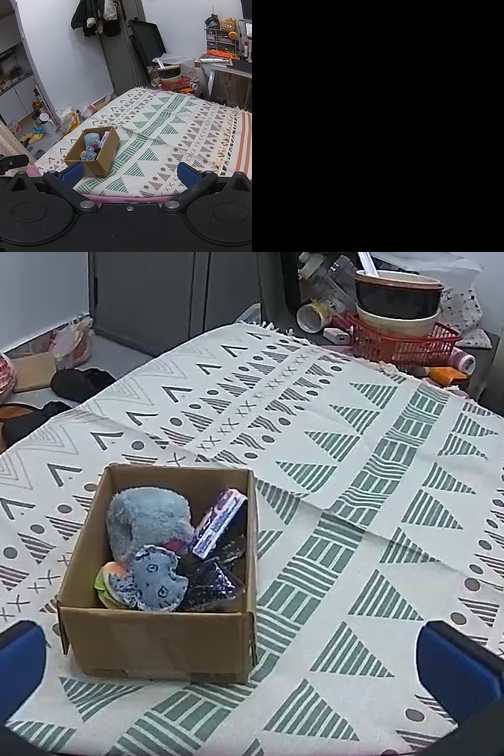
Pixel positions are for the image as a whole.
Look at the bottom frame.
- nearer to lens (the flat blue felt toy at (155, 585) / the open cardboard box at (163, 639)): open cardboard box
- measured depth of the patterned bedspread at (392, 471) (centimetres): 71
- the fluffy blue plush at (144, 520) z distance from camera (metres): 0.51
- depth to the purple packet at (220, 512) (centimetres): 52
